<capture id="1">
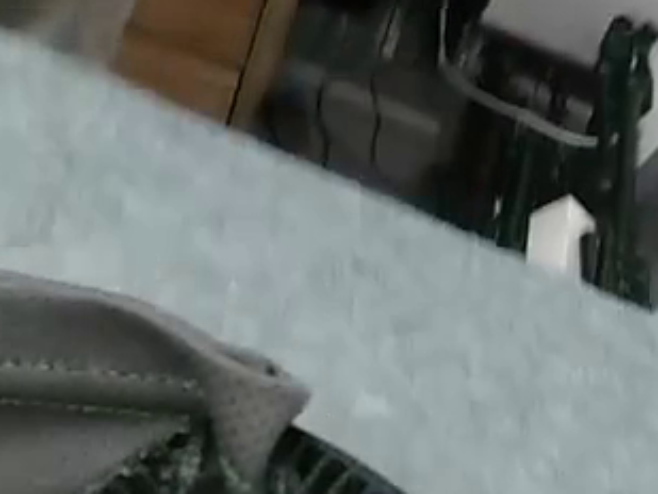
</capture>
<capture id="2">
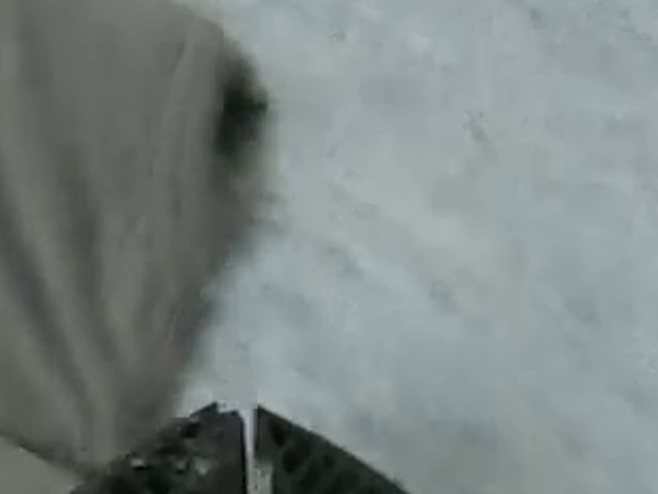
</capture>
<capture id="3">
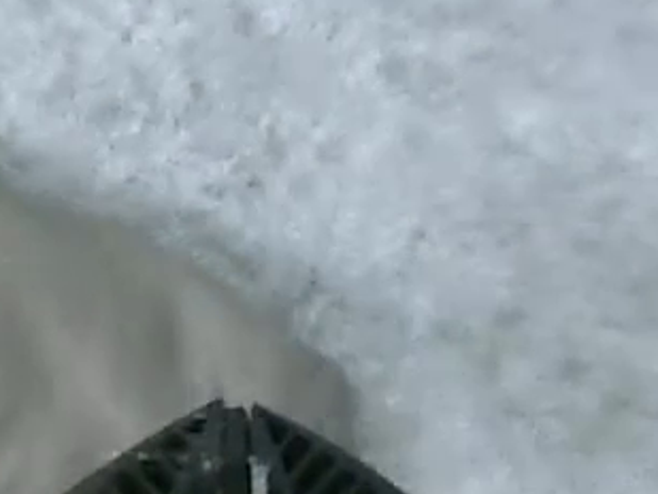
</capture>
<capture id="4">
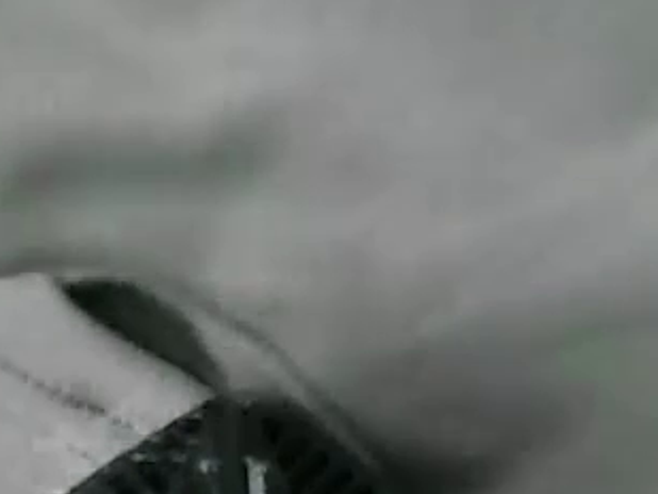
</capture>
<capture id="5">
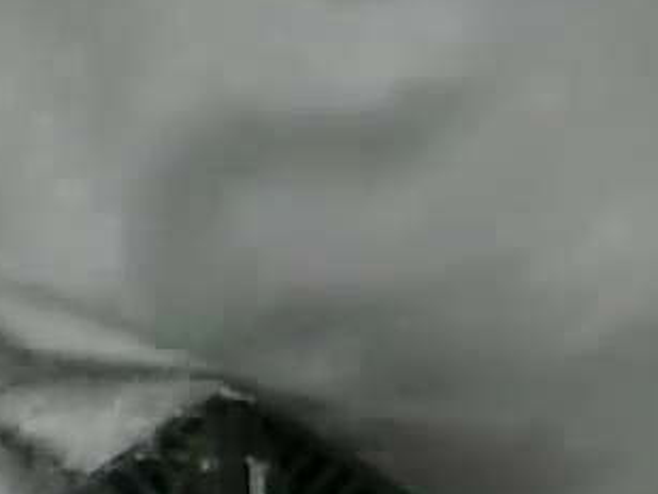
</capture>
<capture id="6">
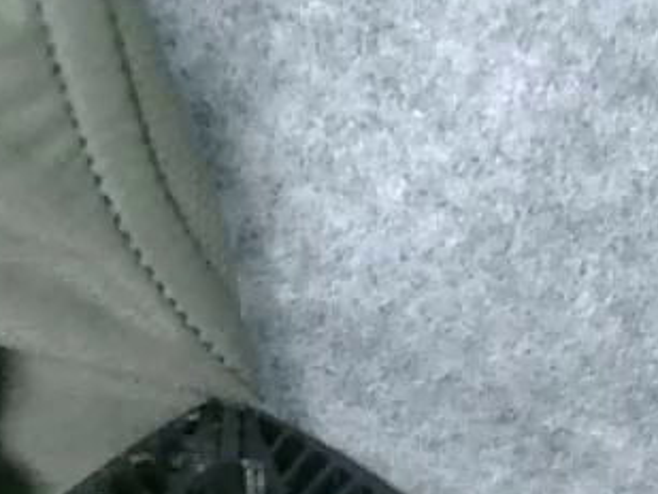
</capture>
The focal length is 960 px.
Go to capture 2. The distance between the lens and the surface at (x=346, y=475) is twelve centimetres.
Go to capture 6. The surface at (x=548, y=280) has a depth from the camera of thirteen centimetres.
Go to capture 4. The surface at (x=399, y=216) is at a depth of twelve centimetres.
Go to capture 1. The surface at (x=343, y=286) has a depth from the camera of thirty-nine centimetres.
